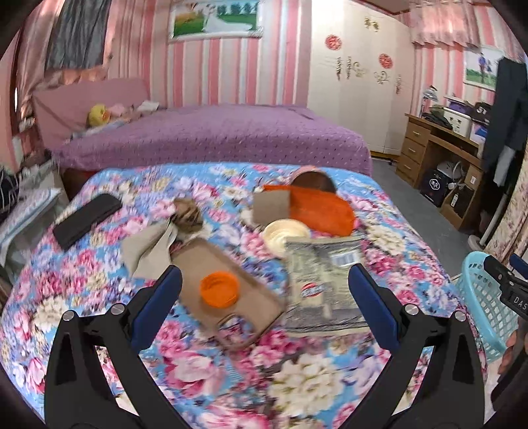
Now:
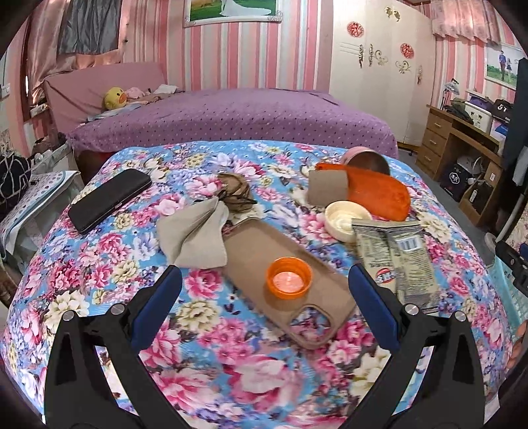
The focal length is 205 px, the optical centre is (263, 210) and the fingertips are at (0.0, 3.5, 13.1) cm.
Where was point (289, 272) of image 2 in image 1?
[220, 285]
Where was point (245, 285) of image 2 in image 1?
[185, 294]
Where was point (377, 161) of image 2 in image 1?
[324, 180]
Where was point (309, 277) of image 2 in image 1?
[236, 290]
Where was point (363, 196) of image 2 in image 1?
[308, 214]
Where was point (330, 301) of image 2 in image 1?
[256, 311]
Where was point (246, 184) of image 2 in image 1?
[194, 208]
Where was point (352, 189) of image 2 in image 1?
[297, 208]
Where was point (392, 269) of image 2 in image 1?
[319, 284]
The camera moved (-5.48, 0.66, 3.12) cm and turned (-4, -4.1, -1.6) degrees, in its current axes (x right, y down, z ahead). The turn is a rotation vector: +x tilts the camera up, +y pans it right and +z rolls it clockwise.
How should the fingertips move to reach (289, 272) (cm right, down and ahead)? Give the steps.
Match in image 1: (220, 285)
Lens distortion: too large to triangulate
Depth by eye: about 18.4 cm
Right of the camera: about 2.4 cm
Down from the camera: about 5.9 cm
Offset = (right, down, depth) - fingertips = (2.4, 5.9, 18.4) - (0.0, 3.5, 13.1) = (2.4, 2.4, 5.3) cm
Would the fingertips close on that exact spot? no
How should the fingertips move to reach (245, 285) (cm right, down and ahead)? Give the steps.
Match in image 1: (185, 294)
Lens distortion: too large to triangulate
Depth by eye: about 17.2 cm
Right of the camera: about -1.6 cm
Down from the camera: about 6.7 cm
Offset = (right, down, depth) - fingertips = (-1.6, 6.7, 17.2) - (0.0, 3.5, 13.1) = (-1.6, 3.2, 4.1) cm
Would the fingertips close on that exact spot? no
